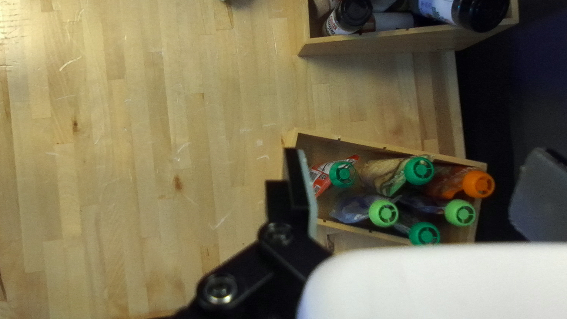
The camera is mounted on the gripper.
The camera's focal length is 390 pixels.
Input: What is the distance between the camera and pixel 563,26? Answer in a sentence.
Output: From the lens, pixel 563,26 is about 64.9 centimetres away.
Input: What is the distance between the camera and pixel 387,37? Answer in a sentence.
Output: From the lens, pixel 387,37 is about 55.0 centimetres away.
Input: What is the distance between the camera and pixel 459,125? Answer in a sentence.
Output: From the lens, pixel 459,125 is about 64.9 centimetres away.
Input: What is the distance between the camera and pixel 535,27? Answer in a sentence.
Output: From the lens, pixel 535,27 is about 69.6 centimetres away.
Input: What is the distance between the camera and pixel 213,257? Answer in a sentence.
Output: From the lens, pixel 213,257 is about 58.8 centimetres away.
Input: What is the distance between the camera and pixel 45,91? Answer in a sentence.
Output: From the lens, pixel 45,91 is about 55.0 centimetres away.
